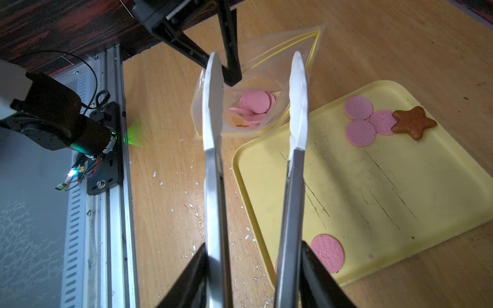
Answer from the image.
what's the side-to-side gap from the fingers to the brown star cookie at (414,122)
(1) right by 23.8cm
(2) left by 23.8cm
1
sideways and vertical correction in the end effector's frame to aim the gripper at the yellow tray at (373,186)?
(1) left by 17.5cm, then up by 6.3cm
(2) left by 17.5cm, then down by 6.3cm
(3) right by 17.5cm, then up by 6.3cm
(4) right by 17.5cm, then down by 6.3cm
4
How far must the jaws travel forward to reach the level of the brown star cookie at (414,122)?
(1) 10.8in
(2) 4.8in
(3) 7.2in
3
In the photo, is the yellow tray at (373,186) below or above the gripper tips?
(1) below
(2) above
2
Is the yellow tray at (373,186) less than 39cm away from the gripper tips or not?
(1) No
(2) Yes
2
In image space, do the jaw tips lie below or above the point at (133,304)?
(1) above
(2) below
1
